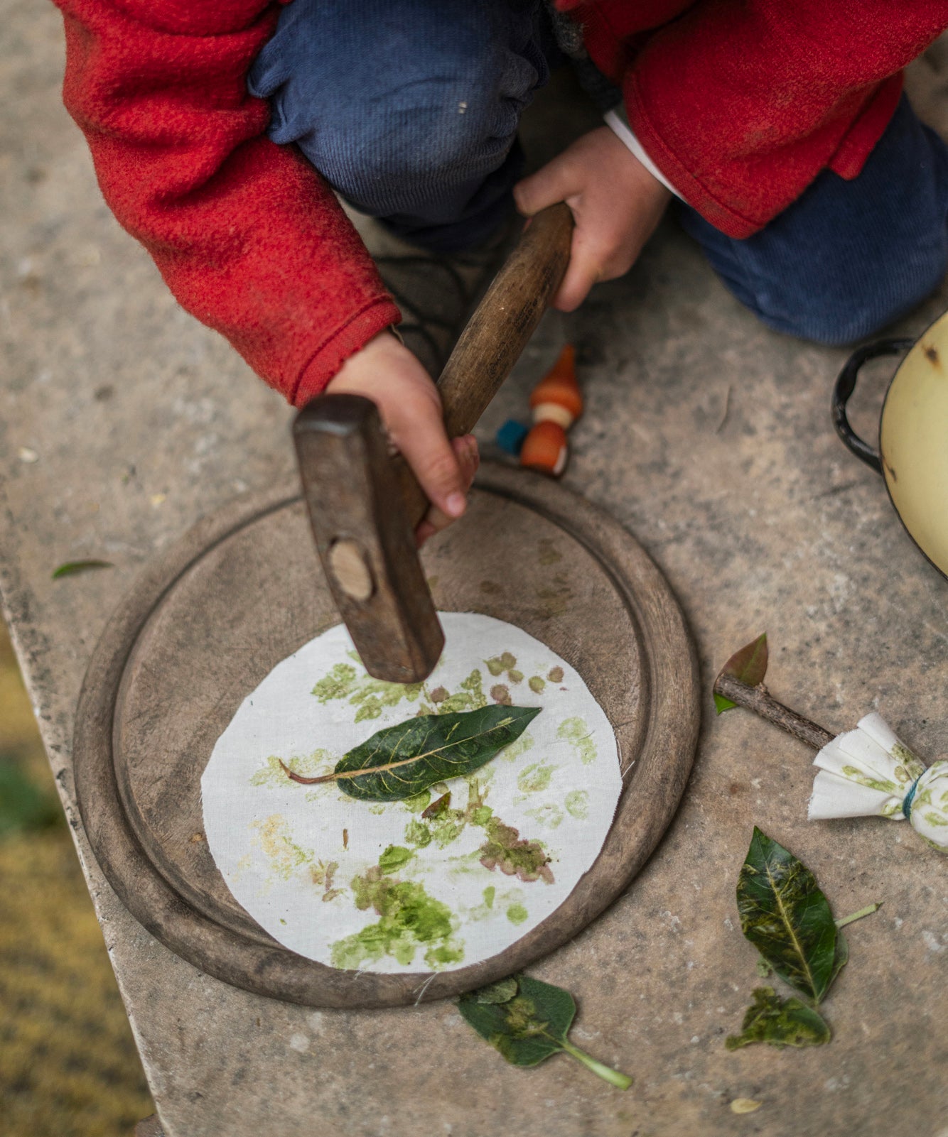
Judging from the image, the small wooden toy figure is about 6 centimeters long.
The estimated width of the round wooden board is 27 centimeters.
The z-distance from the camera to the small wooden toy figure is 69 centimeters.
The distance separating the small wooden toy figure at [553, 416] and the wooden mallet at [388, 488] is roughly 21 centimeters.
